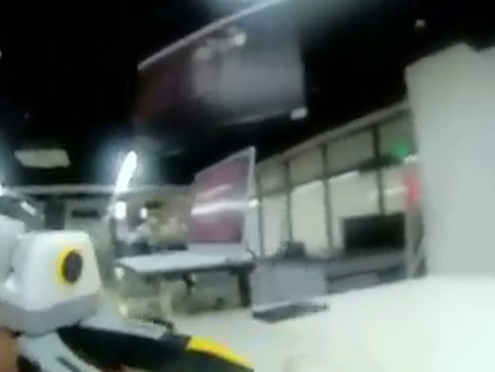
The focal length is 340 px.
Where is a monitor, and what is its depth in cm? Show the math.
Pixel: (220, 189)
Endpoints: (216, 242), (225, 159)
Size in pixels = sqrt((225 - 216)^2 + (242 - 159)^2) = 83 px
Physical size ≈ 21.9 cm
Distance = focal length * physical size / size in pixels = 340 * 21.9 / 83 = 89.7 cm
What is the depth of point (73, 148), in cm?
398.5
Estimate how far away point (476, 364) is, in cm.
33.1
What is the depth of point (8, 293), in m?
0.158
